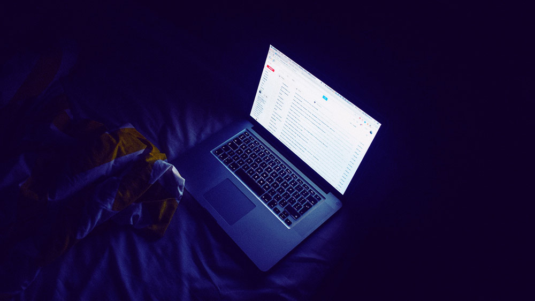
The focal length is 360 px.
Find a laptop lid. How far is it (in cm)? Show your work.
Position in the image: (312, 123)
Opposite edges: (264, 65), (356, 171)
Span in the image = √((356 − 264)² + (171 − 65)²) = 140 px
Physical span ≈ 32.2 cm
Distance = focal length × physical span / span in the image = 360 × 32.2 / 140 = 82.8 cm
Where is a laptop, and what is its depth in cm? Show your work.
Position in the image: (281, 161)
Opposite edges: (229, 235), (332, 89)
Span in the image = √((332 − 229)² + (235 − 89)²) = 179 px
Physical span ≈ 42.1 cm
Distance = focal length × physical span / span in the image = 360 × 42.1 / 179 = 84.7 cm
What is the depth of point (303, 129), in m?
0.856
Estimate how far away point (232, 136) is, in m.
0.972
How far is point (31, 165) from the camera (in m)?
0.737
